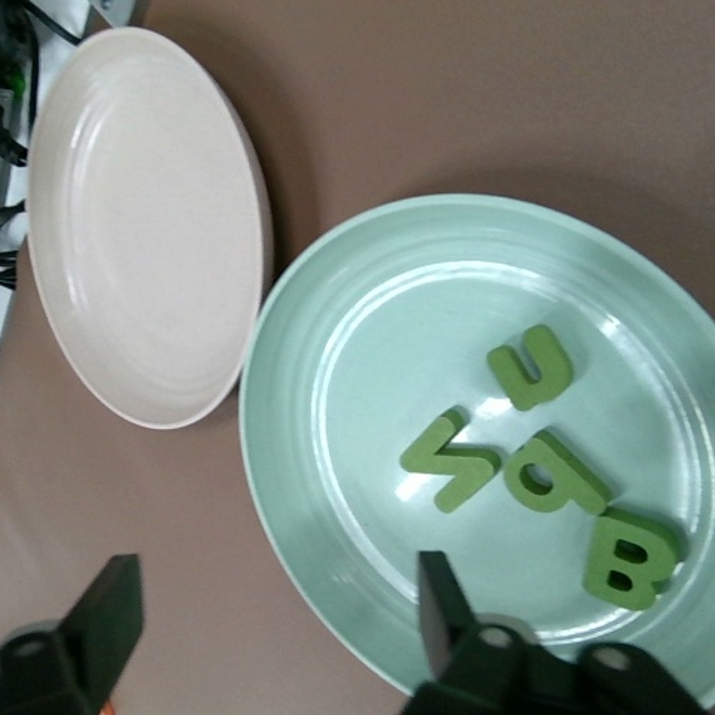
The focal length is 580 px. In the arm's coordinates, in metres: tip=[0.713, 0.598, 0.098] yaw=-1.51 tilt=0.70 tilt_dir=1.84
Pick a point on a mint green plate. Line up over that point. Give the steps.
Mint green plate: at (382, 323)
Where the gripper would land: (427, 467)
Error right in the image ≈ -0.023 m
Error up in the image ≈ 0.054 m
Image right, in the arm's axes = (cos(yaw), sin(yaw)) = (cos(-1.51), sin(-1.51)) = (0.061, -0.998)
Image up, in the arm's axes = (-sin(yaw), cos(yaw)) = (0.998, 0.061)
Move = error right * image right + error up * image up = -0.023 * (0.061, -0.998) + 0.054 * (0.998, 0.061) = (0.052, 0.026) m
Target = tip + move = (0.713, 0.598) + (0.052, 0.026) = (0.765, 0.624) m
Length of the move = sqrt(0.052^2 + 0.026^2) = 0.058 m
Lined up to begin with (within 0.02 m)? 0.058 >= 0.02, so no
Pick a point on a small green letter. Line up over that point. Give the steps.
Small green letter: at (574, 483)
Where the gripper would land: (427, 467)
Error right in the image ≈ 0.056 m
Error up in the image ≈ 0.011 m, after correcting for the viewing angle (in raw pixels, the point is below the landing spot)
Image right, in the arm's axes = (cos(yaw), sin(yaw)) = (cos(-1.51), sin(-1.51)) = (0.061, -0.998)
Image up, in the arm's axes = (-sin(yaw), cos(yaw)) = (0.998, 0.061)
Move = error right * image right + error up * image up = 0.056 * (0.061, -0.998) + 0.011 * (0.998, 0.061) = (0.014, -0.055) m
Target = tip + move = (0.713, 0.598) + (0.014, -0.055) = (0.727, 0.543) m
Length of the move = sqrt(0.014^2 + (-0.055)^2) = 0.057 m
Lined up to begin with (within 0.02 m)? 0.057 >= 0.02, so no
